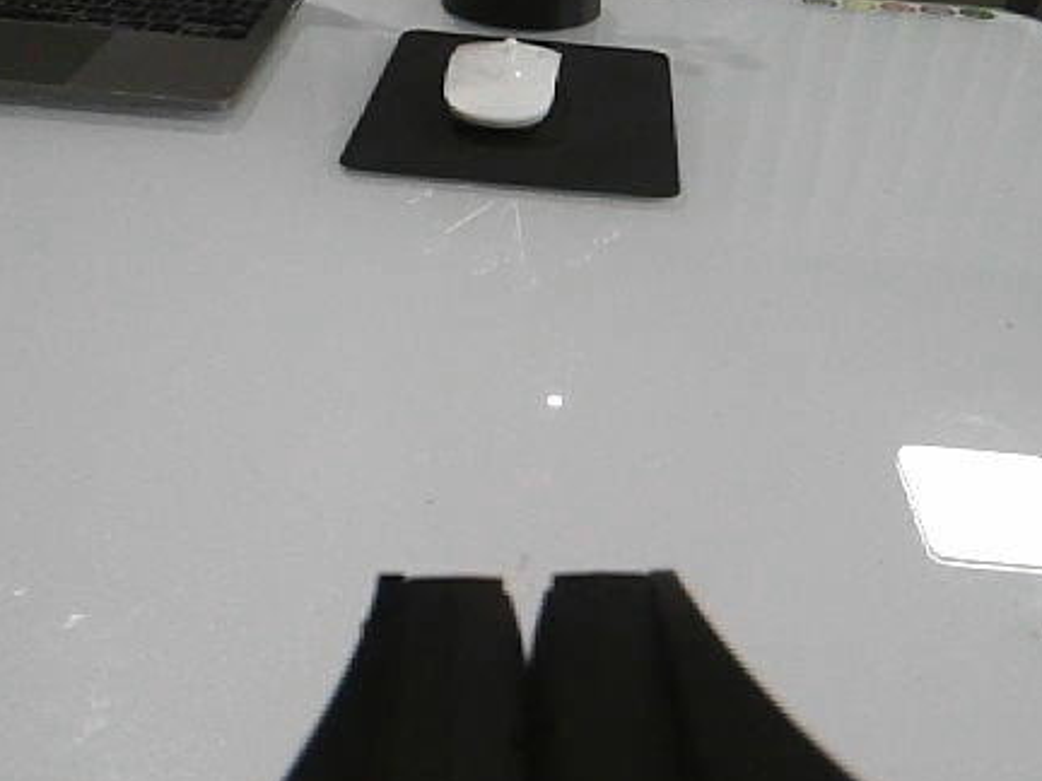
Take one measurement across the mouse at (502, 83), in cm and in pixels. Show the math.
Actual size ≈ 5.7 cm
Opposite edges: (447, 74), (554, 93)
Apparent size = √((554 − 447)² + (93 − 74)²) = 109 px
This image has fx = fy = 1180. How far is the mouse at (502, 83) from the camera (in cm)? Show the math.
Distance = focal length × actual size ÷ apparent size = 1180 × 5.7 ÷ 109 = 61.7 cm
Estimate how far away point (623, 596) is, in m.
0.110
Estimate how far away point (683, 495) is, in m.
0.377
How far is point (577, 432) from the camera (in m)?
0.401
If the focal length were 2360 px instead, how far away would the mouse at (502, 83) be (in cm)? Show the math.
Distance = focal length × actual size ÷ apparent size = 2360 × 5.7 ÷ 109 = 123.4 cm
